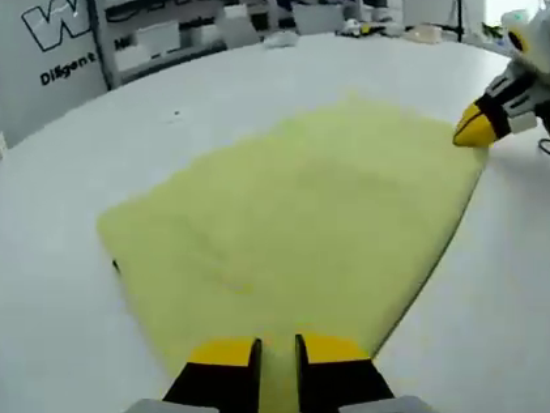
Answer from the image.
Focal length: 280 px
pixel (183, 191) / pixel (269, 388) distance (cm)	17
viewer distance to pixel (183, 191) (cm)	23
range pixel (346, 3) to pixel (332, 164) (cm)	423
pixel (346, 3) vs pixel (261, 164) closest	pixel (261, 164)
